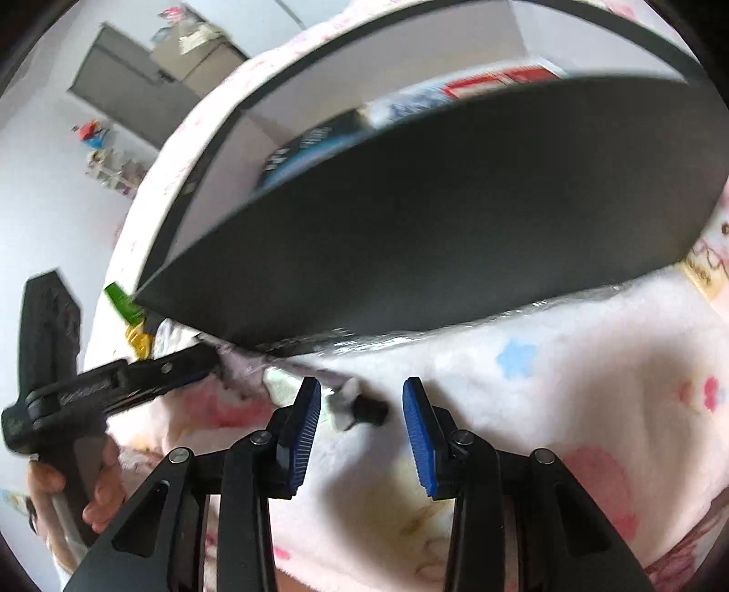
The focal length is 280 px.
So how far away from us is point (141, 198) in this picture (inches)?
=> 30.4
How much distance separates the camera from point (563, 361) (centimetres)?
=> 9.5
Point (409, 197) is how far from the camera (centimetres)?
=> 6.3
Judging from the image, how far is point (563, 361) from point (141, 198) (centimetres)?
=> 124.7
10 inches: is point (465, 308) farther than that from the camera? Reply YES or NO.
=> NO.
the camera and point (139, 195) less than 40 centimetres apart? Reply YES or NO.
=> NO.
